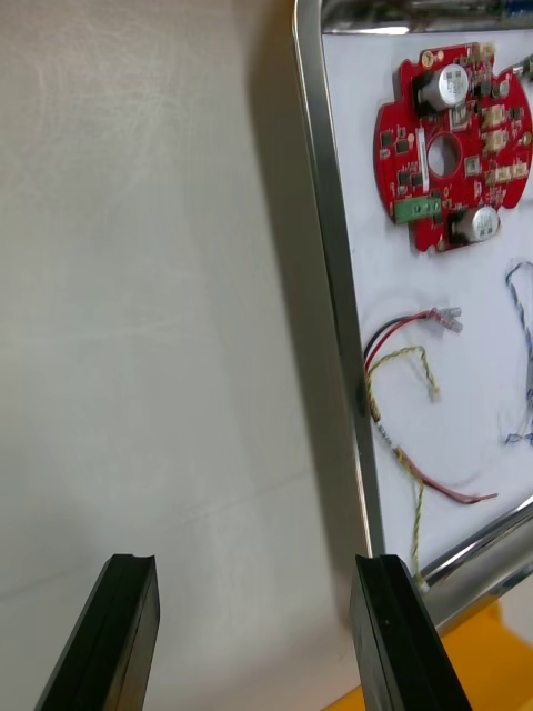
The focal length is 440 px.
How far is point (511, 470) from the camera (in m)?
0.290
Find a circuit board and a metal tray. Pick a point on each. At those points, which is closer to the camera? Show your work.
Circuit board: at (489, 141), depth: about 19.7 cm
Metal tray: at (504, 551), depth: about 30.7 cm
Comparison: 19.7 < 30.7
Closer: circuit board
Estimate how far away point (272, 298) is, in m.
0.198
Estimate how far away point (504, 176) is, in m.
0.206
